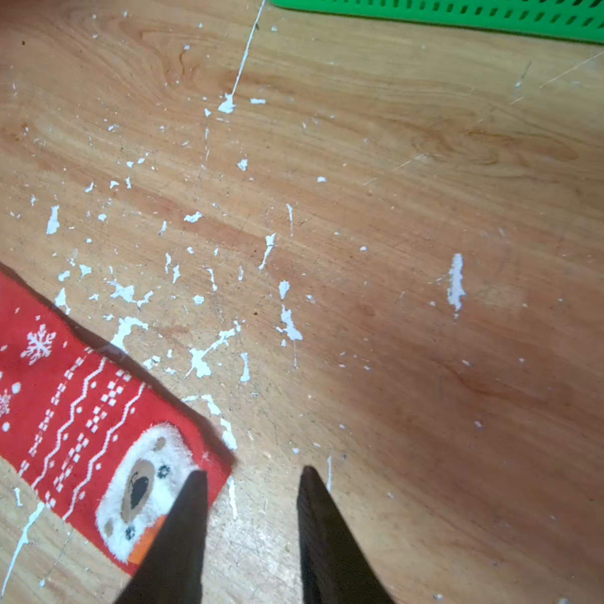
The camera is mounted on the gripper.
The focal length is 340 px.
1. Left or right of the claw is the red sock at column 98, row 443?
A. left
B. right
A
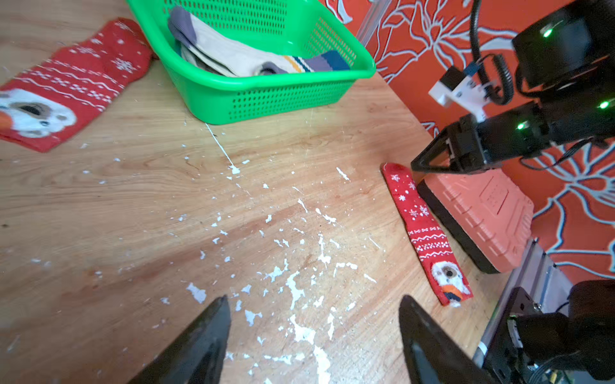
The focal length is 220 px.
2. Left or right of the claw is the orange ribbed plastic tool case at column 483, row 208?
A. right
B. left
A
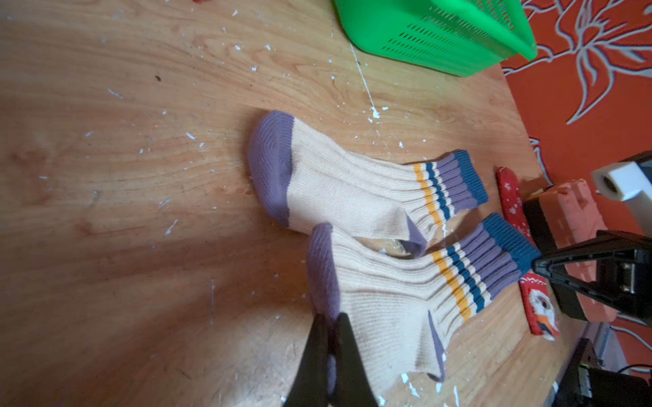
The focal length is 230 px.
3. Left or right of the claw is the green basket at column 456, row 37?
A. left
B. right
B
